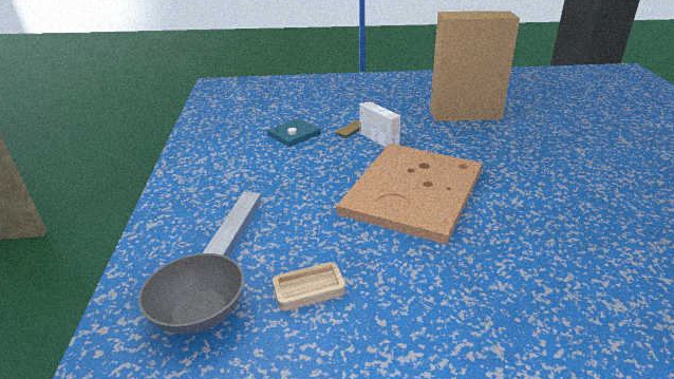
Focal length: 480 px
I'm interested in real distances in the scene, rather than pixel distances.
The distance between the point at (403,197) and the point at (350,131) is 26 cm.
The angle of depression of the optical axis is 34 deg.
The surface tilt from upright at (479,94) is 0 deg.
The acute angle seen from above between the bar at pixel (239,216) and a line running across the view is 78 deg.
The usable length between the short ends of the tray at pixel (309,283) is 7 cm.
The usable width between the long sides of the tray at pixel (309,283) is 4 cm.
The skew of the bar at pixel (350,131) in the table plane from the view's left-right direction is 51 deg.
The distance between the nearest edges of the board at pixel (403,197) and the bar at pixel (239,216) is 12 cm.
